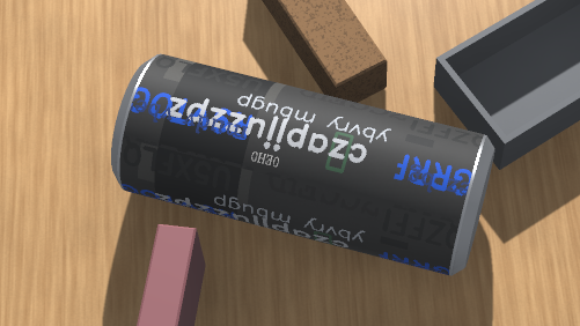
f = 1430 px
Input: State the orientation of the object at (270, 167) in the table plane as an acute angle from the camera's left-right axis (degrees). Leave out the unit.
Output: 17
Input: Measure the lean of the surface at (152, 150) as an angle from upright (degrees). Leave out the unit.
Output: 45
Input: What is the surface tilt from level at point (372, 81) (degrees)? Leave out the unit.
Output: 90
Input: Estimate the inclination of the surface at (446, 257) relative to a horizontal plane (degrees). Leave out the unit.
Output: 73
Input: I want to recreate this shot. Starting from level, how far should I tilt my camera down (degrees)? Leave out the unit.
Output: 64
